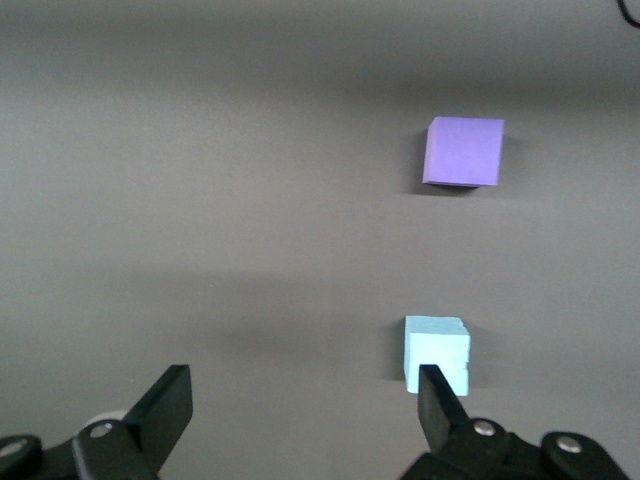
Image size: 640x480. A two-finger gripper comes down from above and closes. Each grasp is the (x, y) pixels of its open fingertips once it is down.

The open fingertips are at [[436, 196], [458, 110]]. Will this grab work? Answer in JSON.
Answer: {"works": true}

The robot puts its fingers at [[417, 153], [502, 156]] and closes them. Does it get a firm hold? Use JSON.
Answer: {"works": true}

